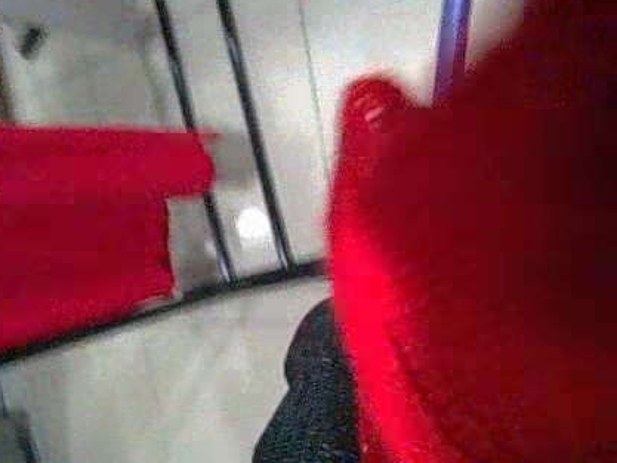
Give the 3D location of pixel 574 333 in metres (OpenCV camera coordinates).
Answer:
(0.023, 0.009, 0.050)

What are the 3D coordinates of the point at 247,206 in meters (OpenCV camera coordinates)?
(-0.096, -0.039, 0.959)

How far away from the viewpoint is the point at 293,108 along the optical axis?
88.6 cm

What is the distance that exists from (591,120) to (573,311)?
0.016 m

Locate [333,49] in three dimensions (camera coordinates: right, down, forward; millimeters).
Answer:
(35, -249, 836)

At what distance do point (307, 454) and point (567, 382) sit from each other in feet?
0.091

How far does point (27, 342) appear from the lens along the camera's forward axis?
0.723 m

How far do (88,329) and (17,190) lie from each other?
223 millimetres

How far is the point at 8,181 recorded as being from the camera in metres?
0.606

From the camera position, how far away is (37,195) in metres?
0.627

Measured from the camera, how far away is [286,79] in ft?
2.903

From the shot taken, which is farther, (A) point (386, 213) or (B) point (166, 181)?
(B) point (166, 181)

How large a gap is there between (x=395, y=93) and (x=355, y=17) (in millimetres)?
797

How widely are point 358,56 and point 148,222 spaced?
0.358 m

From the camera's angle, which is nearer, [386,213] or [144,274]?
[386,213]

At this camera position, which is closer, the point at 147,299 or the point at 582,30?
the point at 582,30

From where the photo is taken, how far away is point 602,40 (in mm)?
51

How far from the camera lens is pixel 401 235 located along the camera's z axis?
5.4cm

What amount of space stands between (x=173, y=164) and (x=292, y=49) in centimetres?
26.2

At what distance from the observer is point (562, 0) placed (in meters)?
0.053

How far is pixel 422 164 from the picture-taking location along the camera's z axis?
2.16 inches
